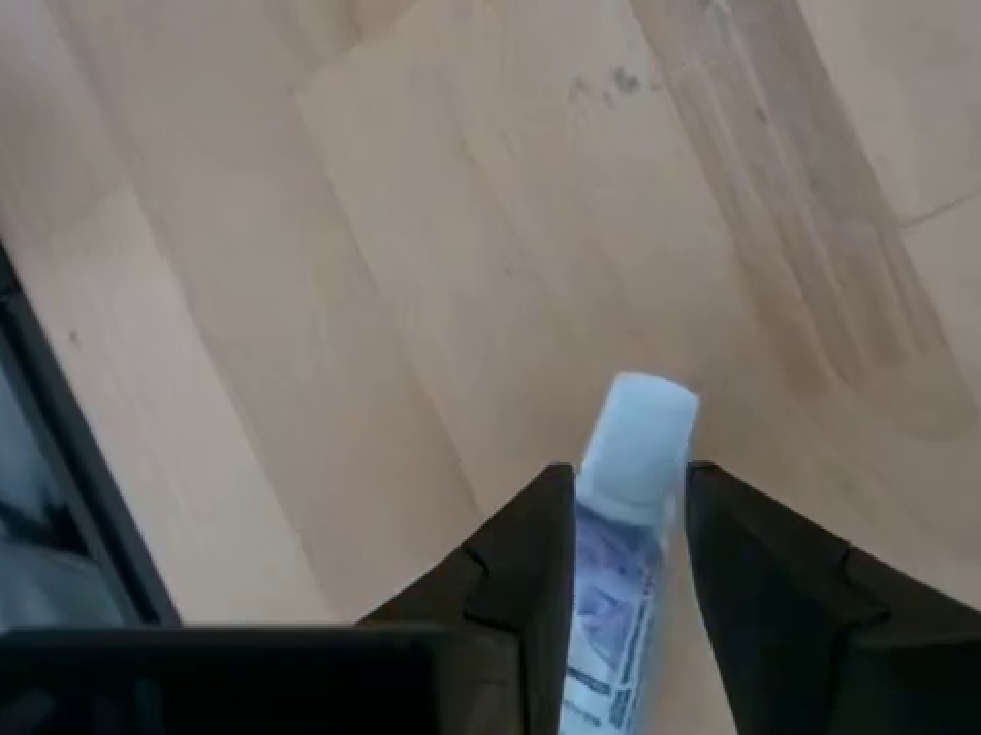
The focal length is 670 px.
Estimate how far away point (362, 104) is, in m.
0.133
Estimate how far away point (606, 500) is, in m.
0.115
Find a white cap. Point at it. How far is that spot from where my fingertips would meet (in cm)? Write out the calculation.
Where the fingertips would meet: pixel (627, 488), depth ~ 10.9 cm
White cap: pixel (635, 461), depth ~ 11.4 cm
Forward = object depth - fingertip depth = 11.4 - 10.9 = 0.5 cm
Right of the fingertips ~ 0.2 cm
Down from the fingertips ~ -0.4 cm
Distance = sqrt(forward**2 + right**2 + down**2) = sqrt(0.5**2 + 0.2**2 + (-0.4)**2) = 0.7 cm
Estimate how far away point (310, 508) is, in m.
0.153
